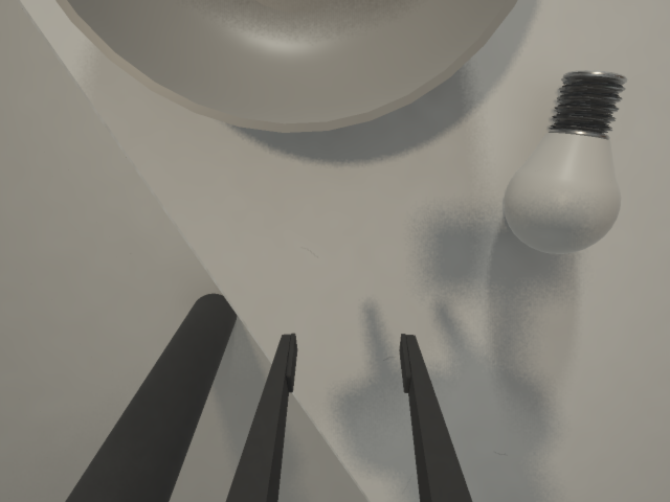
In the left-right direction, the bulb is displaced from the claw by 93 mm right.
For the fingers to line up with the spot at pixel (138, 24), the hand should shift 79 mm left.
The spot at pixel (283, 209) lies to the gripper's left.
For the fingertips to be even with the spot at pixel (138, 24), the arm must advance 96 mm.
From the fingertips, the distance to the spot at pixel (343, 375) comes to 127 mm.
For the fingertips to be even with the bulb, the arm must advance 83 mm.
